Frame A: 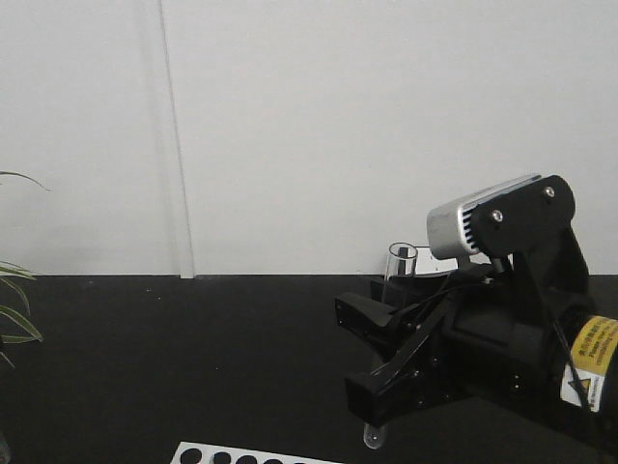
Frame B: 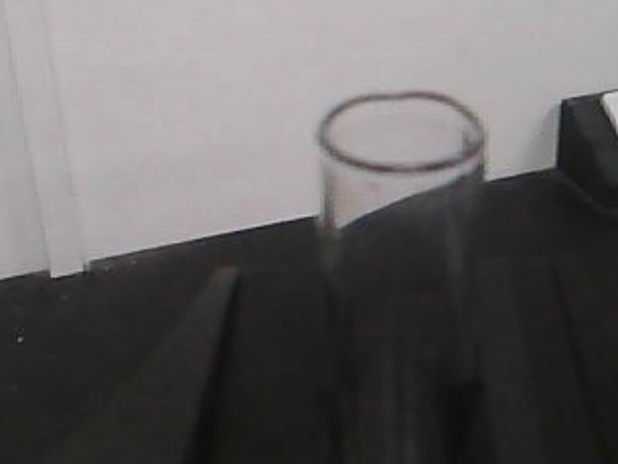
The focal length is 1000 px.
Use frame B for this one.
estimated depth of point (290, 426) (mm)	94
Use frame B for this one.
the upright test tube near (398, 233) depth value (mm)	102
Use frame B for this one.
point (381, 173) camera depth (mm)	99
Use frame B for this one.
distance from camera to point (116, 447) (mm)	88
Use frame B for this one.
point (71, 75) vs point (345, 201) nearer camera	point (345, 201)
